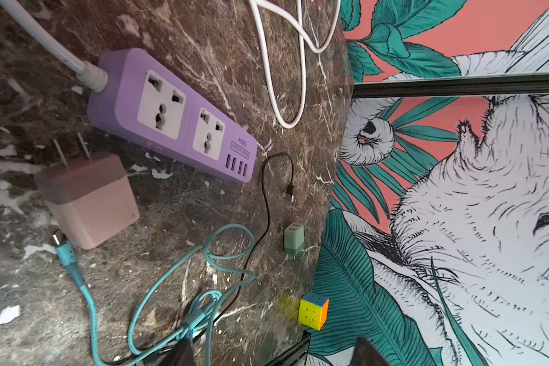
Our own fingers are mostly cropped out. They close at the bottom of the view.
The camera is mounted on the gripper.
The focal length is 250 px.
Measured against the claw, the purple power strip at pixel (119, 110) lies left.
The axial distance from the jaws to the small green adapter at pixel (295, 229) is 0.335 m.
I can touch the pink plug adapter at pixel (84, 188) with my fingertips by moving 0.107 m to the left, 0.033 m up and 0.072 m forward.
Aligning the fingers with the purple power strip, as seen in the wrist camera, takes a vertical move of 0.069 m up.
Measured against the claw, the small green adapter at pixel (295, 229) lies right.
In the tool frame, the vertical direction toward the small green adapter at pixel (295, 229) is down.
